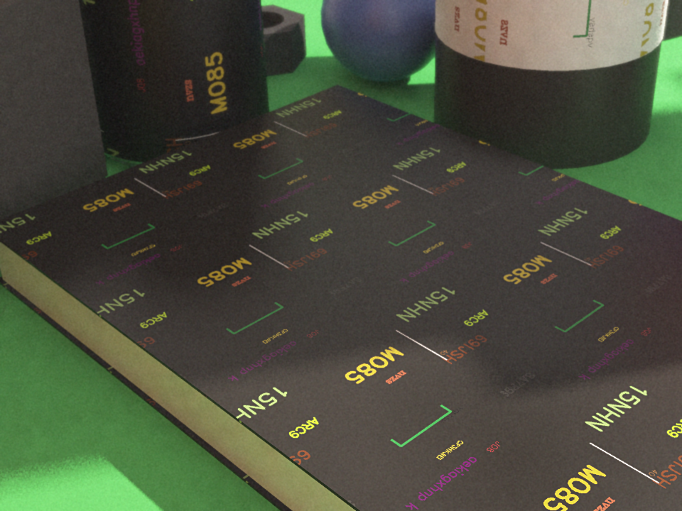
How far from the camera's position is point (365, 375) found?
0.27 m

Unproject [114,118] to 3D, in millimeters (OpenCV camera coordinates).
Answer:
(-85, -52, 398)

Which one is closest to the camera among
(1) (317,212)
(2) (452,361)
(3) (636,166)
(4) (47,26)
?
(2) (452,361)

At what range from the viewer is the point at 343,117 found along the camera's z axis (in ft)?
1.30

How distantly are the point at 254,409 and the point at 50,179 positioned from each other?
16.0cm

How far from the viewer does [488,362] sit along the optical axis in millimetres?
269

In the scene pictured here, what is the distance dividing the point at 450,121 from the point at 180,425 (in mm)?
187

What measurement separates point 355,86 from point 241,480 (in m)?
0.25

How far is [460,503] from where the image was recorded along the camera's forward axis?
0.23 metres

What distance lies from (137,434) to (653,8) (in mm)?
238

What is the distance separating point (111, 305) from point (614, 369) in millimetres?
137

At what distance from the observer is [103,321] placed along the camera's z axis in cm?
29.6

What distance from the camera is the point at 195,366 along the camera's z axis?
27.1 centimetres

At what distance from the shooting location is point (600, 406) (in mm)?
253

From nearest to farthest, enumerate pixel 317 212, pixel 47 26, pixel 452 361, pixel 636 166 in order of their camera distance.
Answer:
pixel 452 361, pixel 317 212, pixel 47 26, pixel 636 166

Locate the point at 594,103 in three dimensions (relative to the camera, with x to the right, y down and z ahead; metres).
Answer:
(0.093, -0.056, 0.387)

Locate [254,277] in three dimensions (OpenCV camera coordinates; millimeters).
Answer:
(-25, 6, 305)

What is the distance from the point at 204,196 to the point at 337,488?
0.14 meters

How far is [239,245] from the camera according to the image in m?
0.32

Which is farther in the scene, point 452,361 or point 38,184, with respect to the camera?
point 38,184

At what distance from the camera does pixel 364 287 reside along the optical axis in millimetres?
299

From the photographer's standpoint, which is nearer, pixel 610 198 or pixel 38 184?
pixel 610 198

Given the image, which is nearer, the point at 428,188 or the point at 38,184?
the point at 428,188
